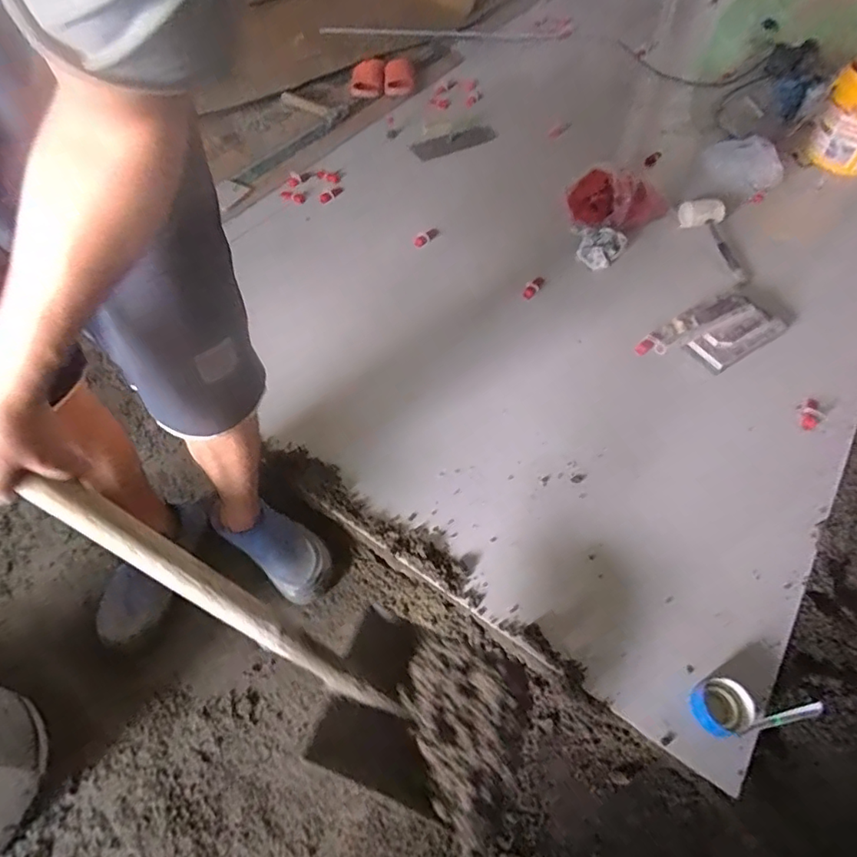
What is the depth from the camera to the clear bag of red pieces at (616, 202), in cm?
141.5
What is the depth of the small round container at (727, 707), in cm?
79.2
